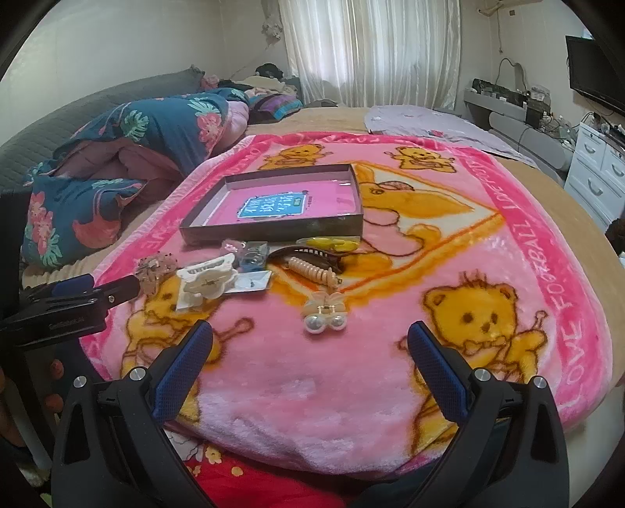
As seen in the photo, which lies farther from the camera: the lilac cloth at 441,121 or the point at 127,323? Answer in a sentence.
I'd go with the lilac cloth at 441,121.
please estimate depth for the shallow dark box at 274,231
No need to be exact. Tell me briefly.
Estimated at 349 mm.
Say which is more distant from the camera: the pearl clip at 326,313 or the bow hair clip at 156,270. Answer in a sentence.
The bow hair clip is further away.
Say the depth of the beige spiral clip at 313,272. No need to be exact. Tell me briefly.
288 mm from the camera.
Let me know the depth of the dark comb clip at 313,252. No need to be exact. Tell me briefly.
308 mm from the camera.
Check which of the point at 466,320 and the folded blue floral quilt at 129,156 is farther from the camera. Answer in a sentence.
The farther one is the folded blue floral quilt at 129,156.
